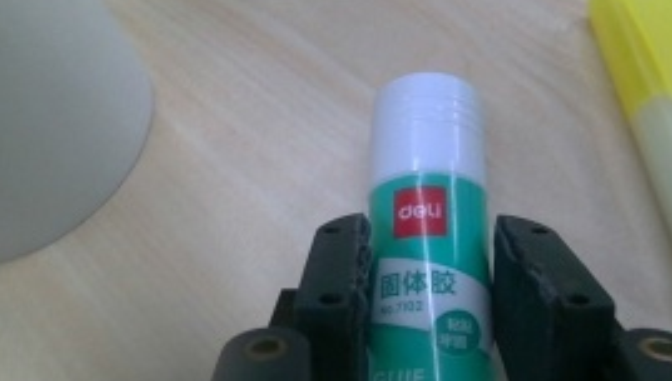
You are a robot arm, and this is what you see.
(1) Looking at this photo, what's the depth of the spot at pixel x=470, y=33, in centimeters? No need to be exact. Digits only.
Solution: 16
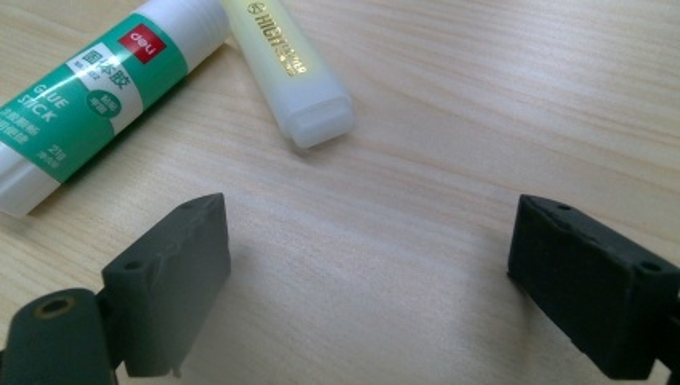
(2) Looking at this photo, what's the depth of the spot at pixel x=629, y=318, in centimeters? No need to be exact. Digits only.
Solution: 6
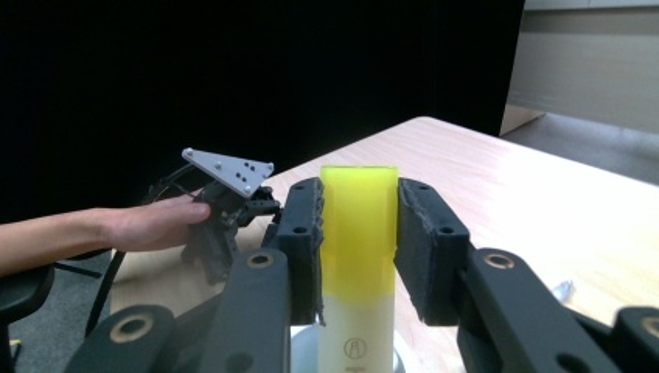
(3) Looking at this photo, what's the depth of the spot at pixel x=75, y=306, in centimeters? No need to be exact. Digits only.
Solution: 138
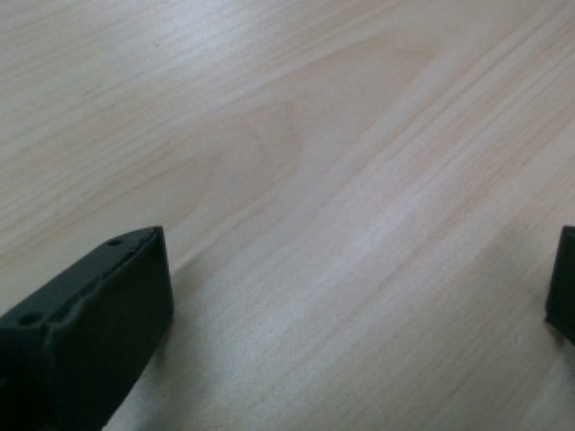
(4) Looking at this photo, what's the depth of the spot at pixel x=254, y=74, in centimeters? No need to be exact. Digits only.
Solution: 14
